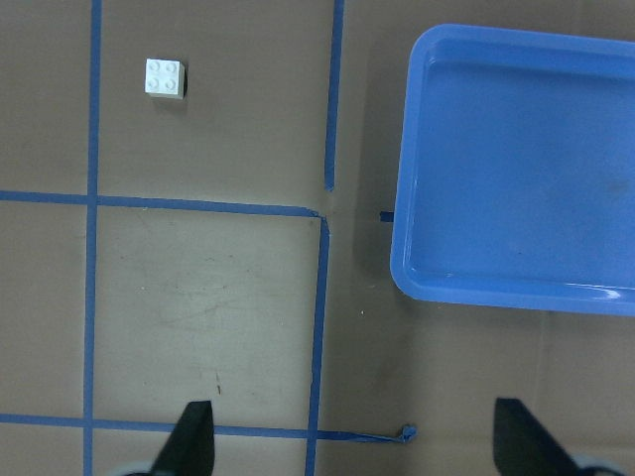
- Would the tray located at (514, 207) remain out ahead of the end effector after it moves 20 cm forward?
- Yes.
- Which way should you move, and how far in each direction, so you point directly at the tray?
- Right: 18.5 cm, up: 5.5 cm.
